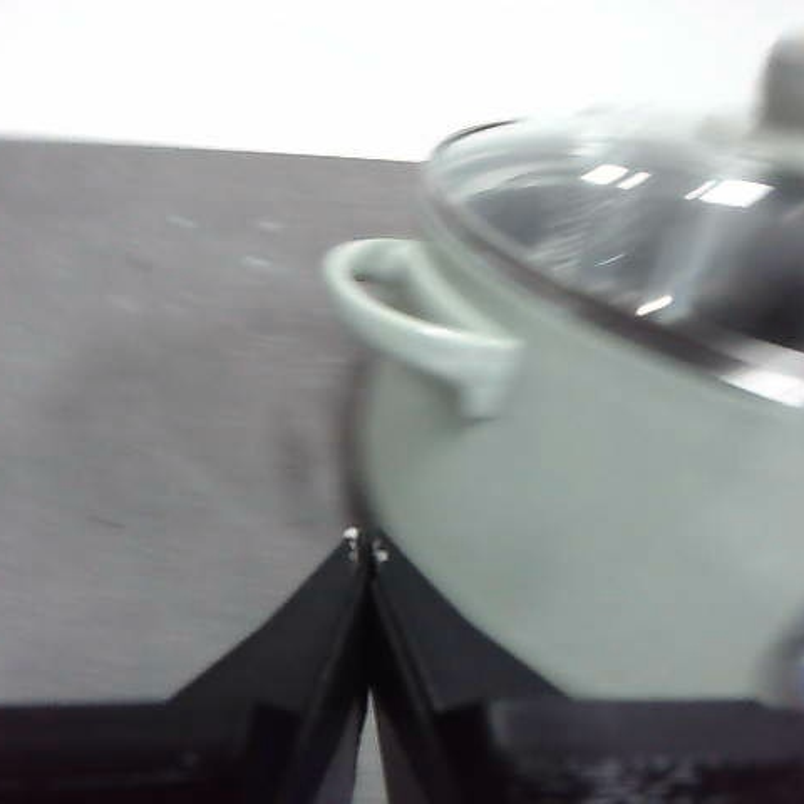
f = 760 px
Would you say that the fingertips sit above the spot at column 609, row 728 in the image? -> Yes.
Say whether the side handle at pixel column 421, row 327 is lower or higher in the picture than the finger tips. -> Higher.
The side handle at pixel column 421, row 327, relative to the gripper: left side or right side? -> Right.
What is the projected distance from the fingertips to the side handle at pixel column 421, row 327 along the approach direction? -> Approx. 84 mm.
